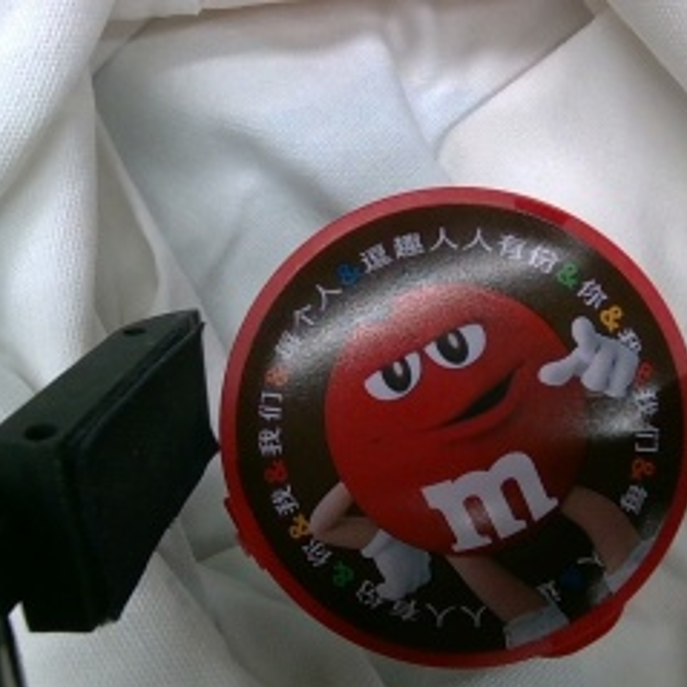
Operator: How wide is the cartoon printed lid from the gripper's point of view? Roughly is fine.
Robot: around 6cm
